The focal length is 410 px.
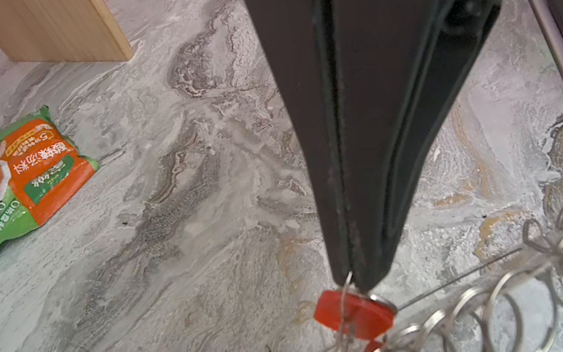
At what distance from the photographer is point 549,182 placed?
0.816ft

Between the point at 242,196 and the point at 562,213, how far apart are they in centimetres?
21.6

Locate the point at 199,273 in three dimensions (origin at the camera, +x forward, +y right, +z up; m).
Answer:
(0.291, -0.053, -0.060)

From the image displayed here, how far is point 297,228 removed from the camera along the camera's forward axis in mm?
289

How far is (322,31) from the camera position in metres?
0.079

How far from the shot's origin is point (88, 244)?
341mm

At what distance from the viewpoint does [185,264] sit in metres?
0.300

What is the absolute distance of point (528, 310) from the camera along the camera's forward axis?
0.688 feet

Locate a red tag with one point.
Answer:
(351, 312)

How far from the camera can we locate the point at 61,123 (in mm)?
460

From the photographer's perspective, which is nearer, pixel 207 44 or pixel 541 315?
pixel 541 315

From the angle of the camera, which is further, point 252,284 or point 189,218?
point 189,218

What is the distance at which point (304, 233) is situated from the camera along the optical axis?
28.5 centimetres

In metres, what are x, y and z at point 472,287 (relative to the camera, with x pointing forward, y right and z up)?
(0.224, 0.108, -0.058)

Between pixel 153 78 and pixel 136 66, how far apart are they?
0.131 ft

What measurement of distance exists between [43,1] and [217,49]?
192 millimetres

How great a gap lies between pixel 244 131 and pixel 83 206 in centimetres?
14.4

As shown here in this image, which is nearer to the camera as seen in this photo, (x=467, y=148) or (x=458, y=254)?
(x=458, y=254)
